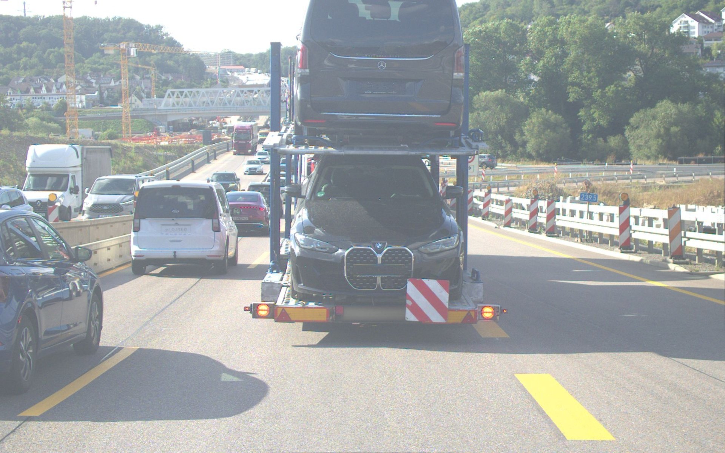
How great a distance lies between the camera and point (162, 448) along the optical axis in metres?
7.95

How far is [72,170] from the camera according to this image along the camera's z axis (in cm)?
5342

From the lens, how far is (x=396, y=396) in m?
9.97

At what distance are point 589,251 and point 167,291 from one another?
15.8 m

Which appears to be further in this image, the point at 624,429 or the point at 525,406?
the point at 525,406

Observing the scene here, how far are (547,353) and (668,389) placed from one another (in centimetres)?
252

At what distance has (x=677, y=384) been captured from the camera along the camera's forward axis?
10.6 m

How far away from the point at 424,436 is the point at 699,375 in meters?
3.76

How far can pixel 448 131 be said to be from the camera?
1346cm

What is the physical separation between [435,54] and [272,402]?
16.3 feet

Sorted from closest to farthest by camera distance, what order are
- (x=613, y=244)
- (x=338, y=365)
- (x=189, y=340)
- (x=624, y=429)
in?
(x=624, y=429) < (x=338, y=365) < (x=189, y=340) < (x=613, y=244)

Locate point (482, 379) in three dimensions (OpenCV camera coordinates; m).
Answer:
(1.04, 1.33, 11.02)

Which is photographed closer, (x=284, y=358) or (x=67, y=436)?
(x=67, y=436)

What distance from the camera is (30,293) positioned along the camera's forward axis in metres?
9.80

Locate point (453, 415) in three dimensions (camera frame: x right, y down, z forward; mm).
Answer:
(662, 1363, 9179)

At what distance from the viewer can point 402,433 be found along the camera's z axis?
331 inches

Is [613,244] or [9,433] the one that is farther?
[613,244]

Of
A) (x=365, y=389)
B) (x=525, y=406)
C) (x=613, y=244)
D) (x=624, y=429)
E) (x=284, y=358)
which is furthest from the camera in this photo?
(x=613, y=244)

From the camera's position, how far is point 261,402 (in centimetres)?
973

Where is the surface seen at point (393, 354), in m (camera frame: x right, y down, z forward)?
(0.33, 1.28, 12.61)

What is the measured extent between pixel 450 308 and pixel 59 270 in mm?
3986

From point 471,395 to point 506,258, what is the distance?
2082 cm

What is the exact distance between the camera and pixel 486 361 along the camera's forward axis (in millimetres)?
12503
